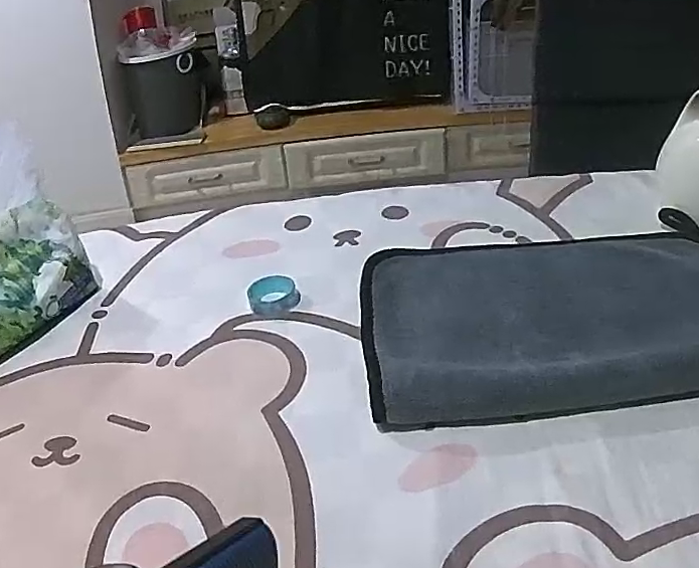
which of the point at [20, 87] and the point at [642, 541] does the camera see from farther away
Options: the point at [642, 541] | the point at [20, 87]
-> the point at [20, 87]
Checking: how far is the point at [469, 178] from my camera right now?
Options: 1.26 m | 2.28 m
-> 2.28 m
Next, the distance between the point at [677, 392] and the point at [469, 178].
Options: 1.88 m | 3.39 m | 6.09 m
-> 1.88 m
Is the point at [470, 495] further back in the scene than the point at [504, 153]?
Options: Yes | No
-> No
